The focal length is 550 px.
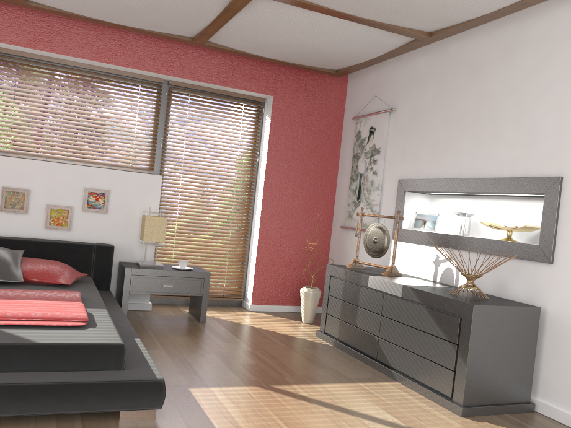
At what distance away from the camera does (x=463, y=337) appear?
3.02 metres

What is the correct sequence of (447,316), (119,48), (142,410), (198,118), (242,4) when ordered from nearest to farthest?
(142,410), (447,316), (242,4), (119,48), (198,118)

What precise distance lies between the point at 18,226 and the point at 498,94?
376 cm

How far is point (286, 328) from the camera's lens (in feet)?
15.5

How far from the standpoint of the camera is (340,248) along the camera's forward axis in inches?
215

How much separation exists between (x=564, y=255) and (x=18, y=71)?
4.35 meters

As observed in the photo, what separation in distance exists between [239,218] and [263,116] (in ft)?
3.44

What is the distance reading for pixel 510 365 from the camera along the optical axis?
3.10 m

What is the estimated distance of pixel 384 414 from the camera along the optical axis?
2.86 metres

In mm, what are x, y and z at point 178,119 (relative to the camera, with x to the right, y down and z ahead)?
(-1007, -884, 5165)

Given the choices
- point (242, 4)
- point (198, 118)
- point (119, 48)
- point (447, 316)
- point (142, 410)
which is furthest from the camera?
point (198, 118)

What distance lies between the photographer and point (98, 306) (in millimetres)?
3299

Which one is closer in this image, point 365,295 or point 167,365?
point 167,365

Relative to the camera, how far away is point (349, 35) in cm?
409

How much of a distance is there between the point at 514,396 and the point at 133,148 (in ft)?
12.2

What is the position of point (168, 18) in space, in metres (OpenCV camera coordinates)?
(-0.87, -1.45, 4.11)

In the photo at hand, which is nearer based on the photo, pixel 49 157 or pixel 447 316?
pixel 447 316

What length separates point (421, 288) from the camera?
137 inches

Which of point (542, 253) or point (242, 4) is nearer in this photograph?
point (542, 253)

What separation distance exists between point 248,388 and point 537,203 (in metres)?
2.23

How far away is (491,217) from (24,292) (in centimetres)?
318

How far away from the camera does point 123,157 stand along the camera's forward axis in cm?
499

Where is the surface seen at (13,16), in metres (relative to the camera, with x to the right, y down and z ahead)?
(-2.18, -1.59, 4.42)
